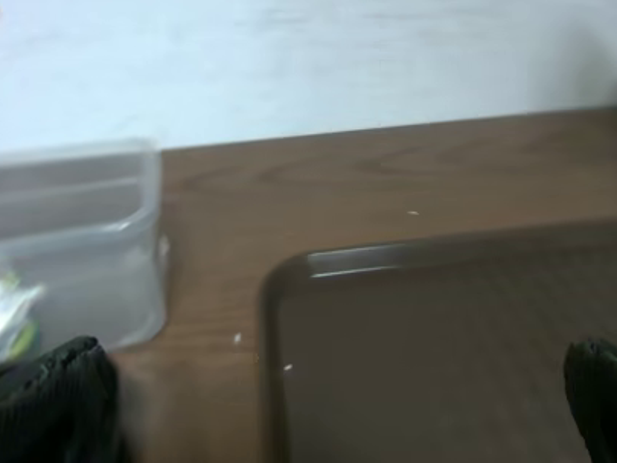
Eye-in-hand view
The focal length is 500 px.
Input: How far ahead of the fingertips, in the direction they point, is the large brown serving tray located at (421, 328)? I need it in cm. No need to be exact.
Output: 19 cm.
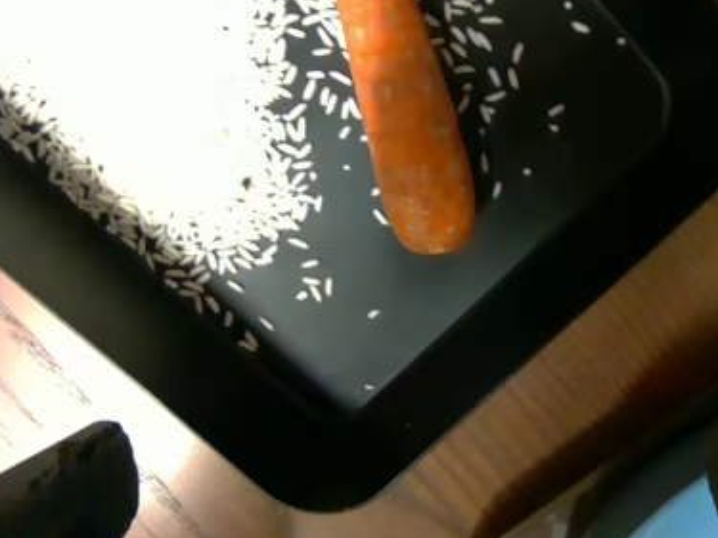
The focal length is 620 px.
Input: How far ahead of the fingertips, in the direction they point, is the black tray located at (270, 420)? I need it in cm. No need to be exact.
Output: 9 cm.
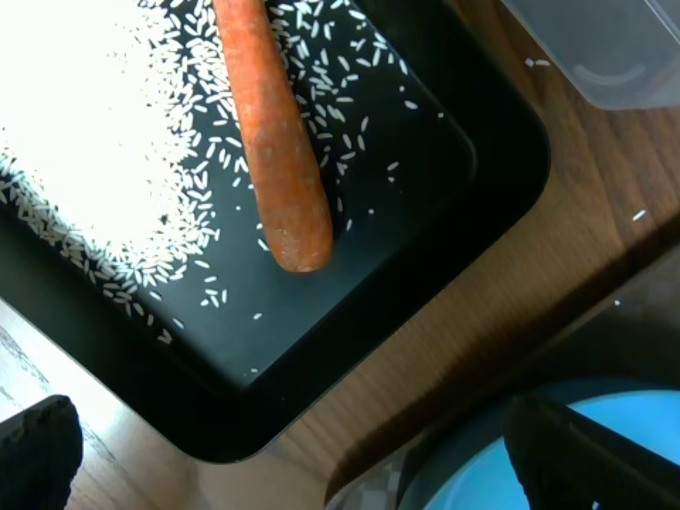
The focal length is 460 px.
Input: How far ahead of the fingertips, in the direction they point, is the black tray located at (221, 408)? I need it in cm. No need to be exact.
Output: 9 cm.
